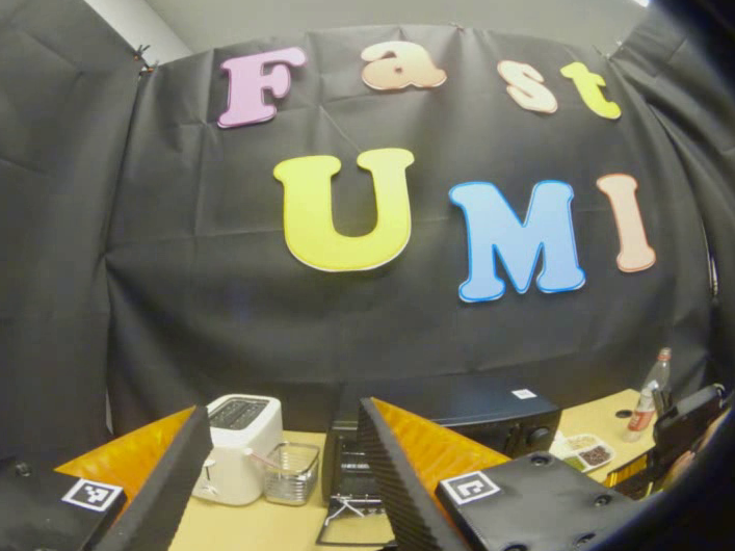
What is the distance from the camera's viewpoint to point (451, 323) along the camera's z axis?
748 millimetres

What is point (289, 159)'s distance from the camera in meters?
0.802

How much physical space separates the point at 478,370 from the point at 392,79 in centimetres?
93.3

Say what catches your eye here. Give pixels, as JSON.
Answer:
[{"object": "bottle", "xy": [647, 397]}]

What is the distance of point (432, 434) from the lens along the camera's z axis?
0.115 m

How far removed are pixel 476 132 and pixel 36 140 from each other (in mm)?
1152

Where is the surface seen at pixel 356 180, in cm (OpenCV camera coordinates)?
(-2.0, -26.6, 79.6)

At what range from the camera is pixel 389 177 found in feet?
2.570

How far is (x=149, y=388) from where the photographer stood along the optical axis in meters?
0.708

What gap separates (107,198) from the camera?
691 millimetres

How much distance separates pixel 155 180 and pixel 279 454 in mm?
881

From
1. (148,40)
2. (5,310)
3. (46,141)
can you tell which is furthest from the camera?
(148,40)

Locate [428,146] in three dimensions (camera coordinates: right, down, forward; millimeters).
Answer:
(181, -378, 815)

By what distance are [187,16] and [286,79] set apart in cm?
183.9

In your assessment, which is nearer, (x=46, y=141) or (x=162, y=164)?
(x=46, y=141)

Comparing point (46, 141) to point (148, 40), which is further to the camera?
point (148, 40)

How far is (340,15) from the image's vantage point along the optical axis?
168.3 cm

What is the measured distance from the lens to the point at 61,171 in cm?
51.4
